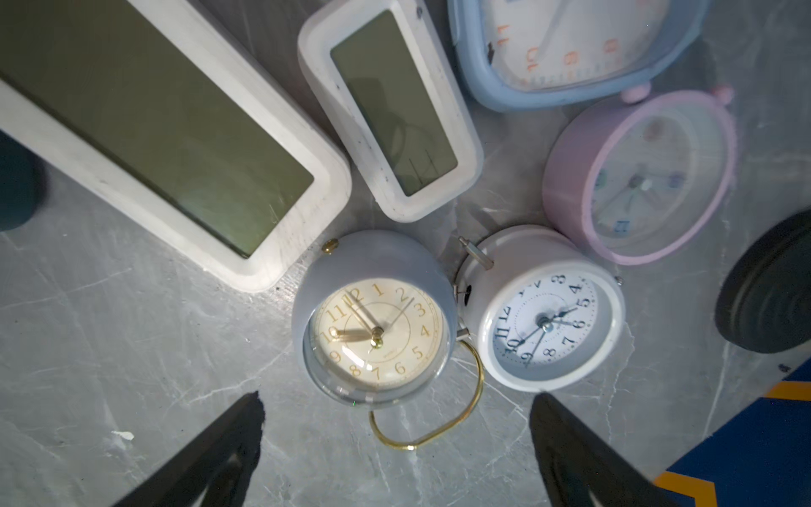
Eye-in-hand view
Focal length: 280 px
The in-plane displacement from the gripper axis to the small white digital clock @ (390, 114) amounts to 0.4cm left and 8.1cm up.
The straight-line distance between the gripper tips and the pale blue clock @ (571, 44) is 15.0cm.
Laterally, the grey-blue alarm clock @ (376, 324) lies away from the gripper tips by 1.1cm left.
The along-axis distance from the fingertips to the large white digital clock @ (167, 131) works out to 4.3cm.
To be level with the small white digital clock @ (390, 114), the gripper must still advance 7.0cm.
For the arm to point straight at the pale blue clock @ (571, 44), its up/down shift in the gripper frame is 10.6cm up.
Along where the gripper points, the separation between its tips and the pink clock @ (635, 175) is 9.4cm.
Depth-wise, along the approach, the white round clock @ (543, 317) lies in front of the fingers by 6.6cm.
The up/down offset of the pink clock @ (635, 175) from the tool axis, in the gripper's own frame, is 5.2cm up.
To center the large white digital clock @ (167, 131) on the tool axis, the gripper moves 8.2cm left and 7.8cm up.
